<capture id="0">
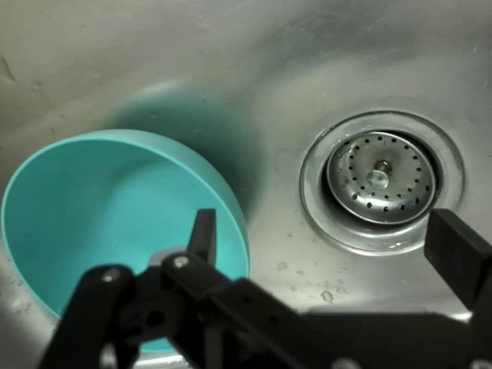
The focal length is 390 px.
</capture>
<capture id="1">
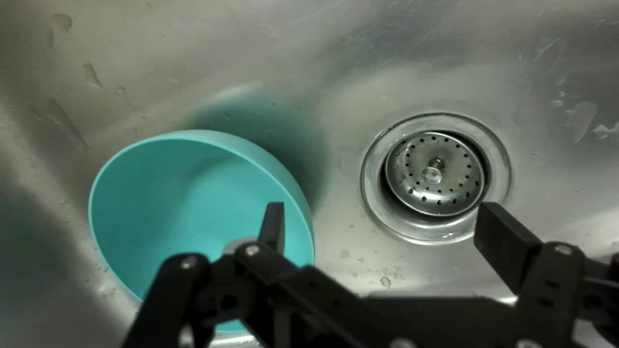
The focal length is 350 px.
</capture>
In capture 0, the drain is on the right.
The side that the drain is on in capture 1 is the right.
